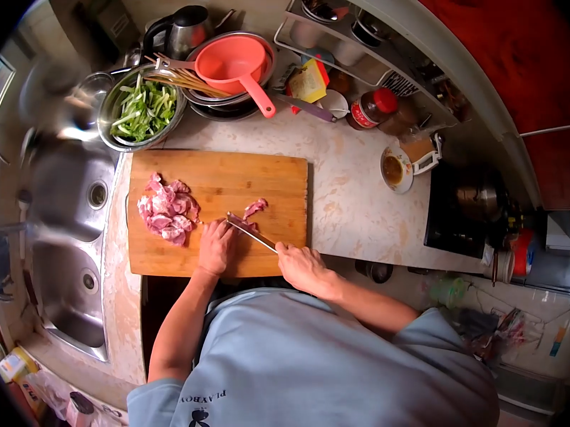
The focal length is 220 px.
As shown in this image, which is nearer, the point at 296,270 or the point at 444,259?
the point at 296,270

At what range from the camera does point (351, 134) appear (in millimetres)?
622

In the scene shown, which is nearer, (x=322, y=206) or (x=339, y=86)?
(x=322, y=206)

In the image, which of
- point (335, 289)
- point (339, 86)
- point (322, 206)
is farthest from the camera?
point (339, 86)

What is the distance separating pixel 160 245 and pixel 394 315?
52.4 cm

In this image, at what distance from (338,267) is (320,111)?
105.9 centimetres

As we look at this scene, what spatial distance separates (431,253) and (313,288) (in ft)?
1.977

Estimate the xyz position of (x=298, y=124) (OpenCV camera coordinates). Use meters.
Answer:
(0.037, -0.250, 0.578)

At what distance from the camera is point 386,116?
1.772 feet

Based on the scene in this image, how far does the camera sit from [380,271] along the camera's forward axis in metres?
1.180

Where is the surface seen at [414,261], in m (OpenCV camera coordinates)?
(0.466, 0.175, 0.678)

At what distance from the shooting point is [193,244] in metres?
0.486

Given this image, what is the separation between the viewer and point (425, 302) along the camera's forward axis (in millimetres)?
1277

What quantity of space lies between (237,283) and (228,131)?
66.6 cm

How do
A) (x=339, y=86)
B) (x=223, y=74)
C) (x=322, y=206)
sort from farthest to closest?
1. (x=339, y=86)
2. (x=322, y=206)
3. (x=223, y=74)

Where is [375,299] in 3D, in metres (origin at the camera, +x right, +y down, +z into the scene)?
(0.162, 0.157, 0.352)

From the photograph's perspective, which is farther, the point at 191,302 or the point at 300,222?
the point at 300,222

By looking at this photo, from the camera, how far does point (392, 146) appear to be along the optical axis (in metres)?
0.647

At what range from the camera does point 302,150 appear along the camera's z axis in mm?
576

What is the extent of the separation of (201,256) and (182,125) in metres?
0.332

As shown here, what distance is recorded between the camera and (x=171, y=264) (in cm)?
46.8

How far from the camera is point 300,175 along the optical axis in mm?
540

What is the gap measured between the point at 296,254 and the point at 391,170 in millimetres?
475
